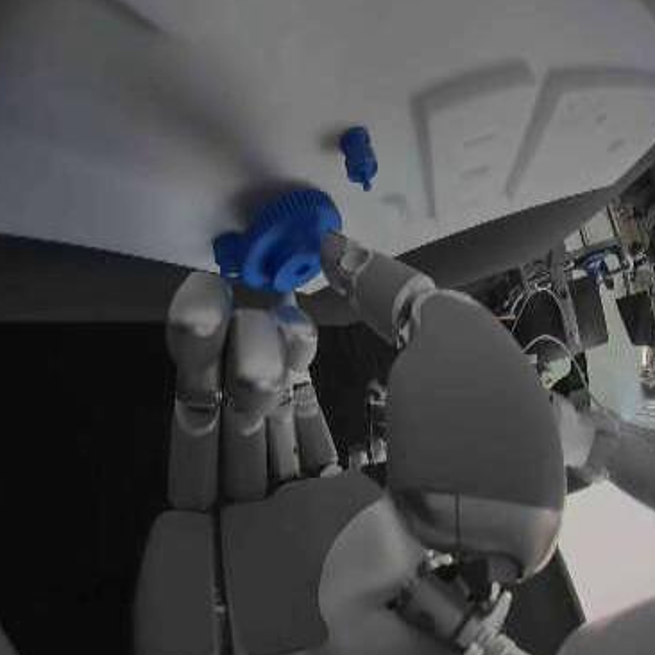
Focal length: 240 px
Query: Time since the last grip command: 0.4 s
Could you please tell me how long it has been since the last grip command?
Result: 0.4 s
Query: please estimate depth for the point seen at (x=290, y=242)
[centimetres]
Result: about 11.9 cm
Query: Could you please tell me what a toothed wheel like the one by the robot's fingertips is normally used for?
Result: Transmitting rotation between machine parts
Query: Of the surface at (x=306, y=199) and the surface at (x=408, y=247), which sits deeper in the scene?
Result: the surface at (x=408, y=247)
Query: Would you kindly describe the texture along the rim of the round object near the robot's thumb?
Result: Its rim is lined with many fine, evenly spaced ridges.
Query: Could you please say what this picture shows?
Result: A grey robotic hand reaches its fingers towards blue plastic parts on a pale surface, with a cluttered workspace in the background.
